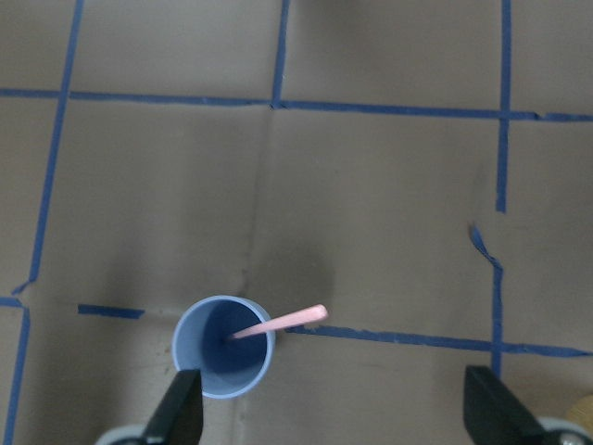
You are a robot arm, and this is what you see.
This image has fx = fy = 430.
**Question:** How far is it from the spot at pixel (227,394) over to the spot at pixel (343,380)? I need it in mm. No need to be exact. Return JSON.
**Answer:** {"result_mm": 140}

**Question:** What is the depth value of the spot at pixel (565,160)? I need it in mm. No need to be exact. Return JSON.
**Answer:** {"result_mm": 437}

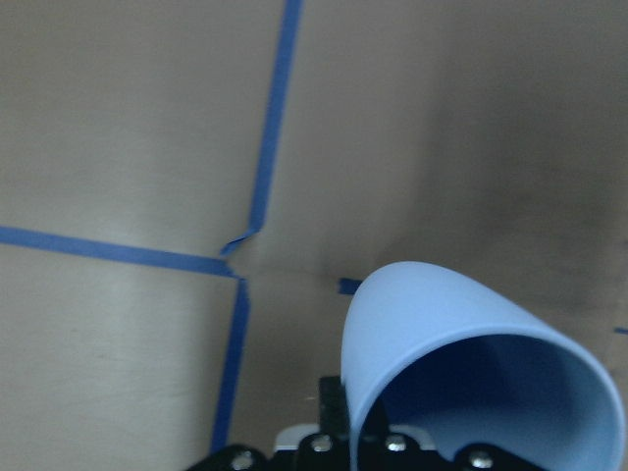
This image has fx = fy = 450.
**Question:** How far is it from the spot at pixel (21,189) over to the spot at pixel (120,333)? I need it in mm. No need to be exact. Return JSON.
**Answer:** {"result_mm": 99}

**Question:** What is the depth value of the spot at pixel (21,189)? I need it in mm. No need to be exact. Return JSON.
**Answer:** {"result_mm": 257}

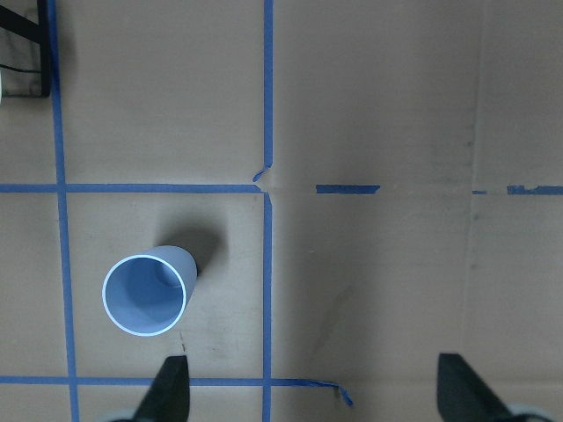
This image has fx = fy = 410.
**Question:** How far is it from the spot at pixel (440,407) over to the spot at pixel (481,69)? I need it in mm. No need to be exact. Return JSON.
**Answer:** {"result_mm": 421}

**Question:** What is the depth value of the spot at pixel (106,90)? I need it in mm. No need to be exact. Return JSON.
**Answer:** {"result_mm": 458}

